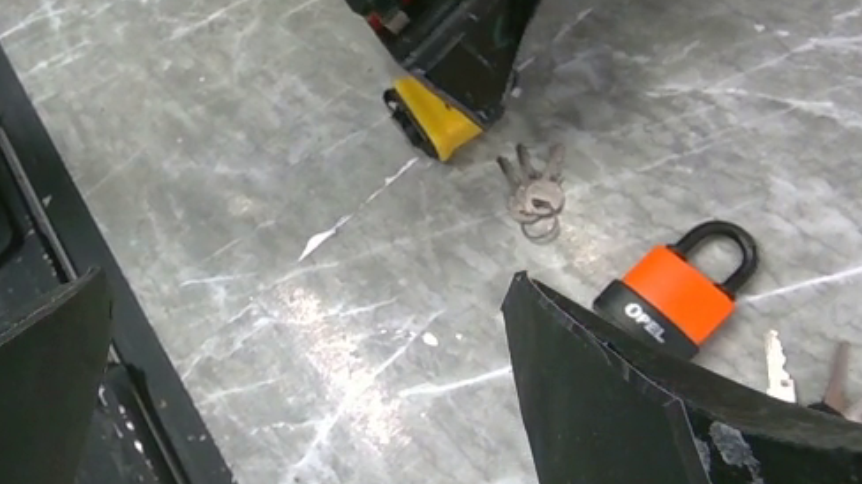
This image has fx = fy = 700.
Relative to my fingertips, how far to the side is the padlock seen at (665, 302)?
Right: 15 cm.

After going 4 cm forward, am I still short of the padlock seen at (665, 302)? Yes or no?
Yes.

